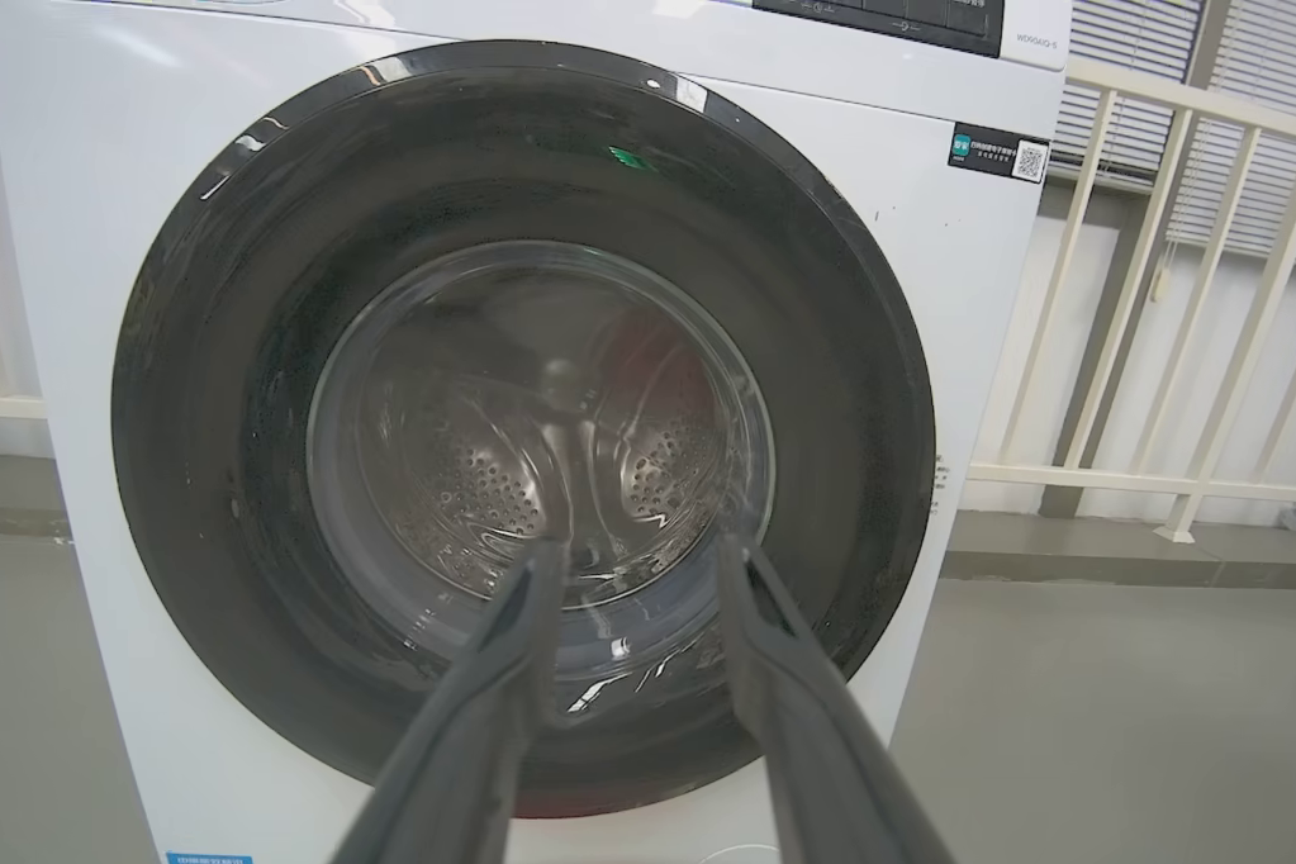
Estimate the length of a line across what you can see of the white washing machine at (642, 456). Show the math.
Real span ≈ 57.4 cm
Edge pixels: (57, 456), (968, 456)
Span in pixels = 968 - 57 = 911 px
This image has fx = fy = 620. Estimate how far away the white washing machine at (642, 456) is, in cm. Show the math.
Distance = focal length · real span / span in pixels = 620 · 57.4 / 911 = 39.1 cm
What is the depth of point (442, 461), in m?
0.41
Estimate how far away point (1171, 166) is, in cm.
114.2
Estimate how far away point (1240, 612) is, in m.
1.29
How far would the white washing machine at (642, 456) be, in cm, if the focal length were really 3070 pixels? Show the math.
Distance = focal length · real span / span in pixels = 3070 · 57.4 / 911 = 193.4 cm
